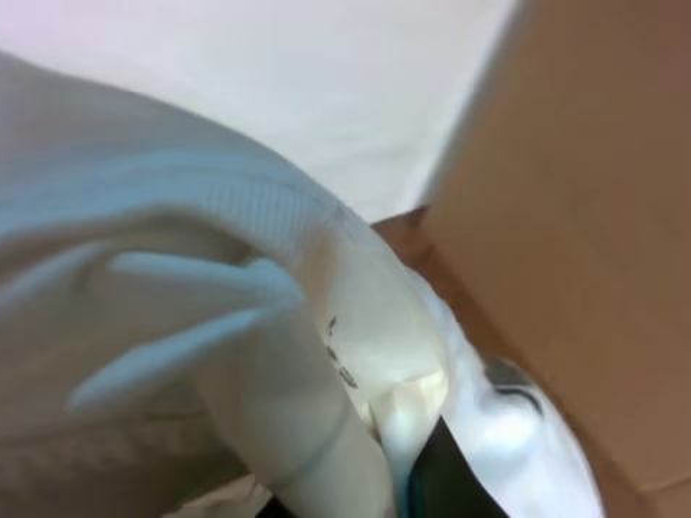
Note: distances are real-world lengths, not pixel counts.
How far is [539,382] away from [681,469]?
158mm

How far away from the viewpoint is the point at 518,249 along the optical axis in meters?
0.509

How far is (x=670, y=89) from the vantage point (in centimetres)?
33.7

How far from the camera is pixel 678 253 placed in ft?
1.214

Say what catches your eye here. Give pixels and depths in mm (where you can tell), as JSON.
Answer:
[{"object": "white knit T-shirt", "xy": [137, 288]}, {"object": "tan cardboard-coloured panel", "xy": [670, 216], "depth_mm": 365}]

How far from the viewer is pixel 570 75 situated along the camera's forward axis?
1.305 feet

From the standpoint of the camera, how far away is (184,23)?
298mm

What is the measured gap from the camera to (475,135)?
50.8 cm

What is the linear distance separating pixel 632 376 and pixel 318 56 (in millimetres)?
417

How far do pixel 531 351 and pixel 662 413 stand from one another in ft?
0.476

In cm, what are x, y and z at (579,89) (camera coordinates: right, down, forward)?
(20.6, -14.9, 39.6)

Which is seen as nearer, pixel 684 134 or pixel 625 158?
pixel 684 134

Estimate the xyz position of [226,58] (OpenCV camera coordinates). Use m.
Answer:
(-0.082, -0.140, 0.330)

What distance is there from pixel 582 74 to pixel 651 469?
400 mm

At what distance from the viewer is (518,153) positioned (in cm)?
47.0

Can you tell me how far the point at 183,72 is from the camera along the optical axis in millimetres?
320

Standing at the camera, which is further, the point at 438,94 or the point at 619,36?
the point at 438,94
